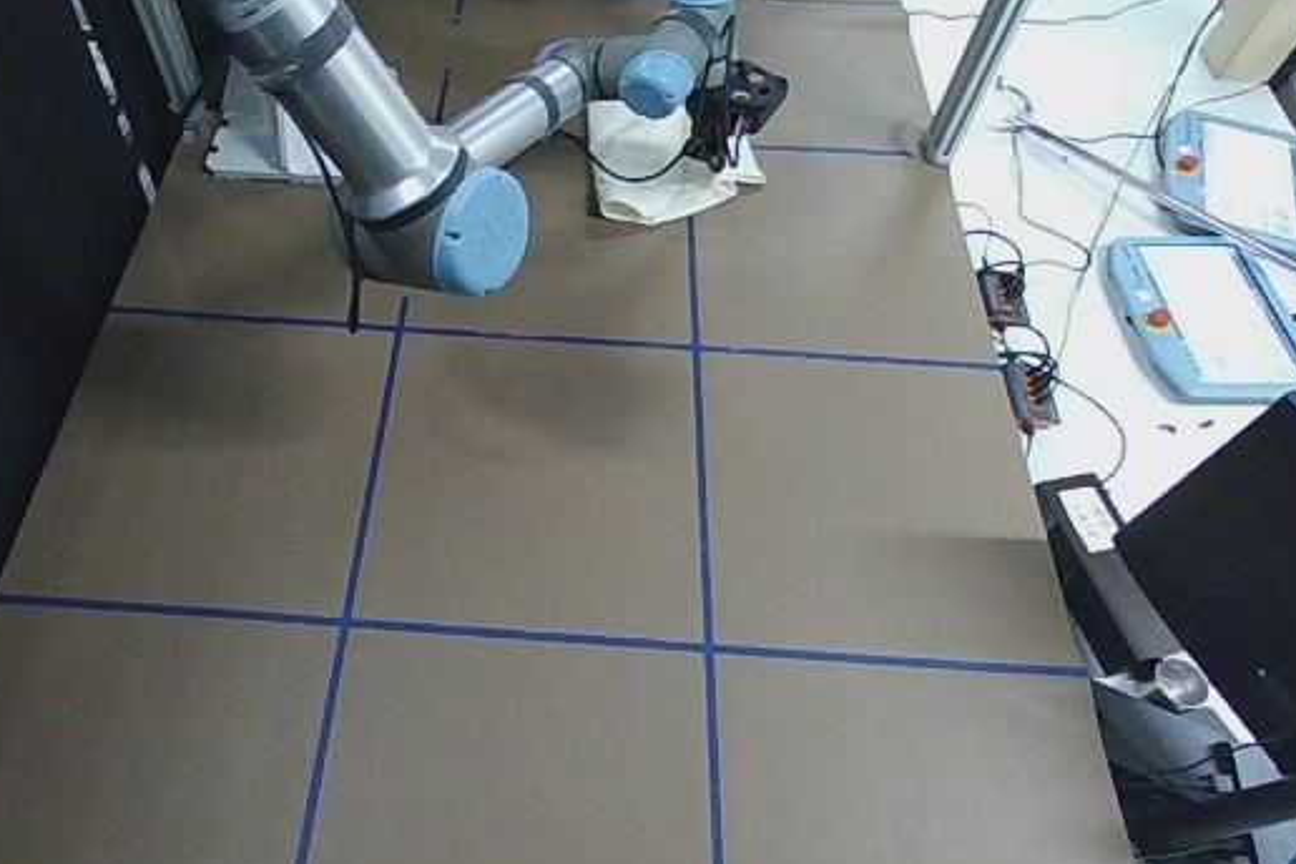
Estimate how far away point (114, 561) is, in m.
1.057
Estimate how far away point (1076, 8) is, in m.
1.851
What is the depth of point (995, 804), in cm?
91.4
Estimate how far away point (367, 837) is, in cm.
89.9
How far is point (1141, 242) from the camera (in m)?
1.444
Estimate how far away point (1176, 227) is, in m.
1.480
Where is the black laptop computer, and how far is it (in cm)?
(1231, 561), 87.6 cm
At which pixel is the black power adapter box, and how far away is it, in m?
(1118, 624), 1.067 m
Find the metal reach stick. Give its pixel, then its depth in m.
(1149, 184), 1.530 m
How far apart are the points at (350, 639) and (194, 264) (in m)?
0.601
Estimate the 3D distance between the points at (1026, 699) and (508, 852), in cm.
56.0
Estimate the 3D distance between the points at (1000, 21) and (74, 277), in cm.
128.9
